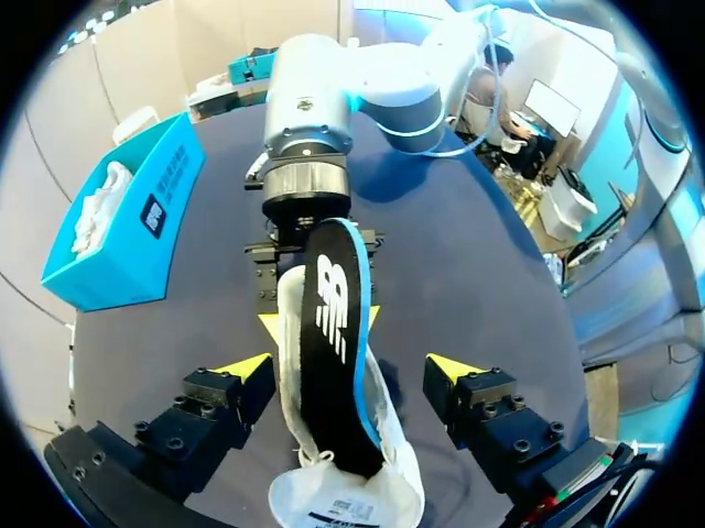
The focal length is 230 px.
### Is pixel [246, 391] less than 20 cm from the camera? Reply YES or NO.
YES

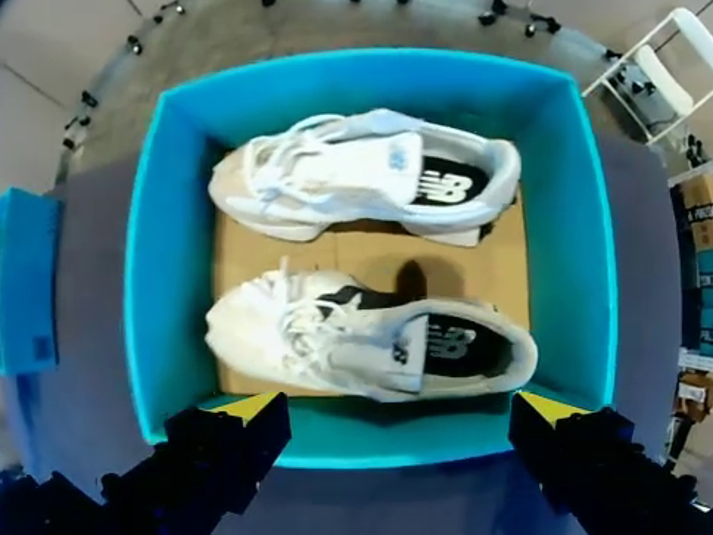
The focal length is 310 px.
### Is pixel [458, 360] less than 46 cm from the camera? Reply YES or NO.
YES

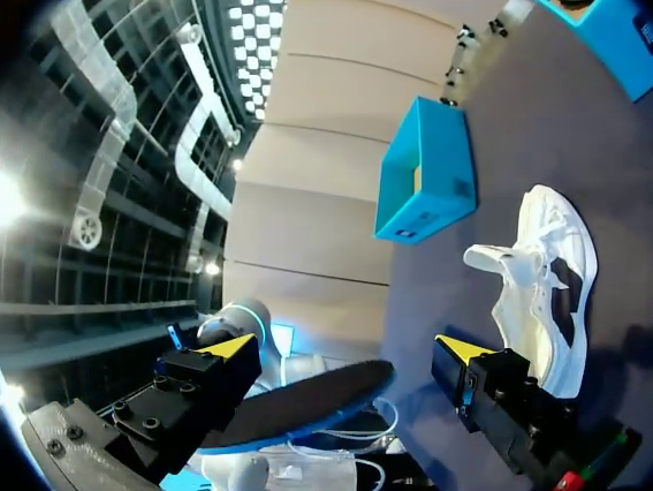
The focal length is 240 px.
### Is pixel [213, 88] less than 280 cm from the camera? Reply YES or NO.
NO

